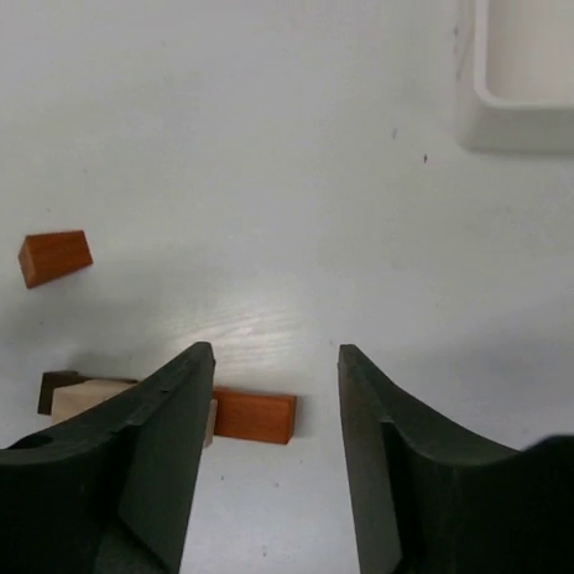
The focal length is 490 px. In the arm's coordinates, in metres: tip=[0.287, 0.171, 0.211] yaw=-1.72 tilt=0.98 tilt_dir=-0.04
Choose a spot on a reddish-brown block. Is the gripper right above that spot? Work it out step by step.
Reddish-brown block: at (50, 256)
Going straight down, the gripper lands at: (332, 349)
Offset right in the picture ≈ -0.206 m
Offset up in the picture ≈ 0.067 m
Picture right, in the arm's axes = (cos(yaw), sin(yaw)) = (cos(-1.72), sin(-1.72)) = (-0.149, -0.989)
Picture up, in the arm's axes = (-sin(yaw), cos(yaw)) = (0.989, -0.149)
Move = offset right × picture right + offset up × picture up = -0.206 × (-0.149, -0.989) + 0.067 × (0.989, -0.149) = (0.097, 0.194) m
New position = tip + move = (0.287, 0.171) + (0.097, 0.194) = (0.384, 0.365) m
Distance to move = √(0.097² + 0.194²) = 0.217 m
Lined up (within 0.02 m)? 0.217 ≥ 0.02, so no
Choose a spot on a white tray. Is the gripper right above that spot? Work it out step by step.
White tray: at (561, 74)
Going straight down, the gripper lands at: (332, 349)
Offset right in the picture ≈ 0.165 m
Offset up in the picture ≈ 0.196 m
Picture right, in the arm's axes = (cos(yaw), sin(yaw)) = (cos(-1.72), sin(-1.72)) = (-0.149, -0.989)
Picture up, in the arm's axes = (-sin(yaw), cos(yaw)) = (0.989, -0.149)
Move = offset right × picture right + offset up × picture up = 0.165 × (-0.149, -0.989) + 0.196 × (0.989, -0.149) = (0.169, -0.192) m
New position = tip + move = (0.287, 0.171) + (0.169, -0.192) = (0.456, -0.021) m
Distance to move = √(0.169² + (-0.192)²) = 0.256 m
Lined up (within 0.02 m)? 0.256 ≥ 0.02, so no
